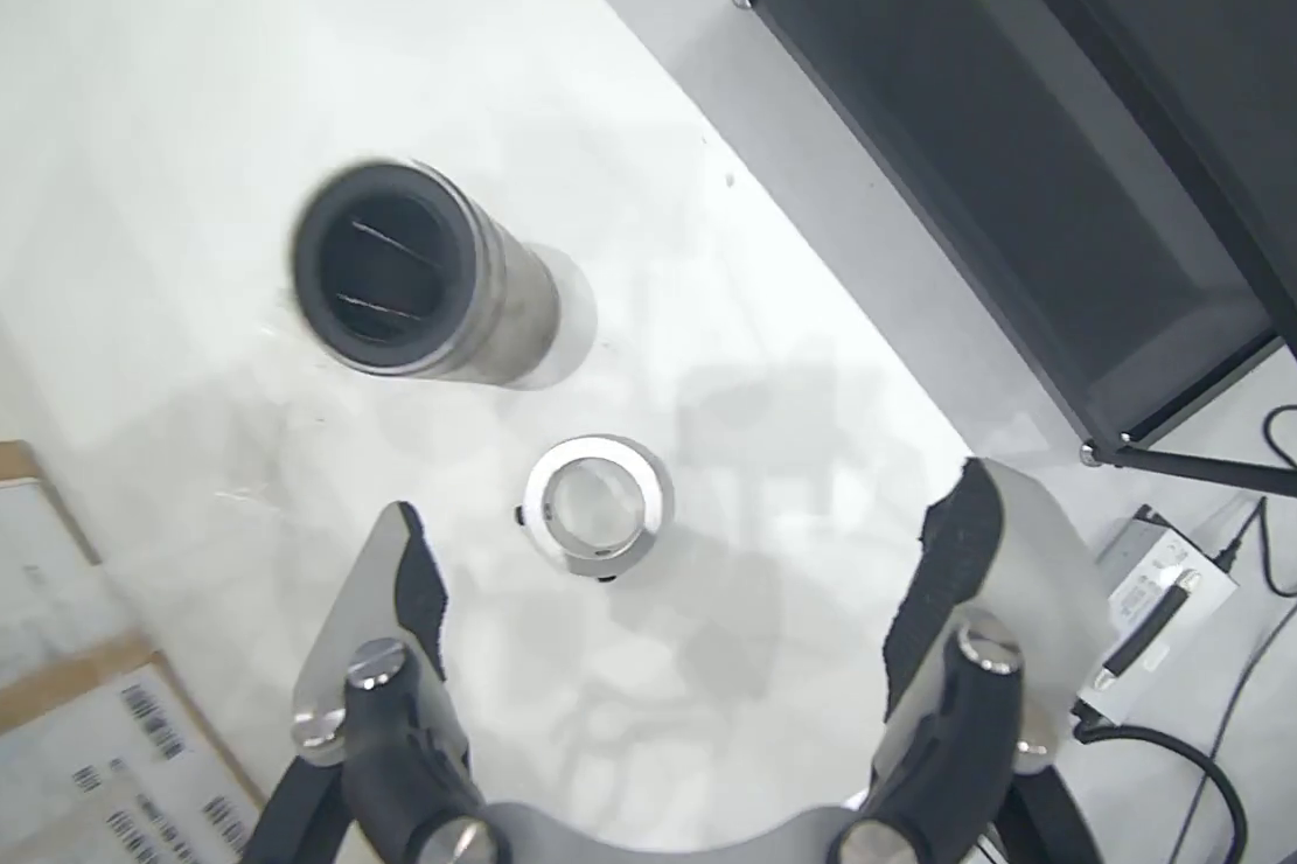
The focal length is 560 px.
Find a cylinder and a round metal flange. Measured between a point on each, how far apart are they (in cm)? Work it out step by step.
Cylinder: at (406, 278), depth ≈ 16.2 cm
Round metal flange: at (602, 561), depth ≈ 19.4 cm
Difference across the image ≈ 10.2 cm
Depth difference = 19.4 - 16.2 = 3.2 cm
Straight-line distance = sqrt(difference across the image^2 + depth difference^2) = sqrt(10.2^2 + 3.2^2) = 10.7 cm
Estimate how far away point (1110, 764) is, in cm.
75.0
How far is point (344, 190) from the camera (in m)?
0.128
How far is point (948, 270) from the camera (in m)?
0.717
